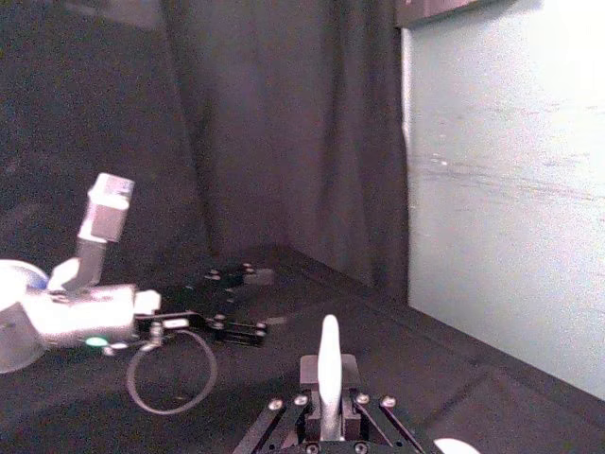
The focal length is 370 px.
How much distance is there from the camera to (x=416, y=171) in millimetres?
905

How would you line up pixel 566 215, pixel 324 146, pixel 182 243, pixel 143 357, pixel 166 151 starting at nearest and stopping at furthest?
1. pixel 143 357
2. pixel 566 215
3. pixel 166 151
4. pixel 182 243
5. pixel 324 146

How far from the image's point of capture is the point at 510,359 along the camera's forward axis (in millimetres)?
448

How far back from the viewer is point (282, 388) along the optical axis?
439 millimetres

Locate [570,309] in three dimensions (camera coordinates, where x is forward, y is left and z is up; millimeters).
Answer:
(674, -490, -150)

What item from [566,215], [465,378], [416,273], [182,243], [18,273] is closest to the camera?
[18,273]

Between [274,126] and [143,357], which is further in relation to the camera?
[274,126]

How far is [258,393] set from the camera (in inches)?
17.00

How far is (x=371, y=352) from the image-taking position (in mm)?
491

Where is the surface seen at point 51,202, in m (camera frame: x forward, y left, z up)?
(0.700, 0.475, 0.047)

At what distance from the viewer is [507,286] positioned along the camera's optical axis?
30.22 inches

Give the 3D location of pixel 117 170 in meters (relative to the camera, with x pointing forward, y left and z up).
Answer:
(0.730, 0.363, 0.113)

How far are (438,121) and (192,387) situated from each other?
71.6 cm

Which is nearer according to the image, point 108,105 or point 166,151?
point 108,105

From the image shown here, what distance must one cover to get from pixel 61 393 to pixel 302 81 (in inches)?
28.03

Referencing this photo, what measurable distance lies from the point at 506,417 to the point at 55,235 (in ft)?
2.585

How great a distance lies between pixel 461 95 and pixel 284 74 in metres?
0.376

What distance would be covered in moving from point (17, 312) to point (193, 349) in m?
0.238

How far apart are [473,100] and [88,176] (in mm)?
772

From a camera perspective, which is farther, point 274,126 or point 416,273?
point 416,273

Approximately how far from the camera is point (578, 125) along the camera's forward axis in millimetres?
604

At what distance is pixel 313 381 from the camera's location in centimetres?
14.2

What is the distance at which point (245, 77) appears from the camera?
78.6 cm
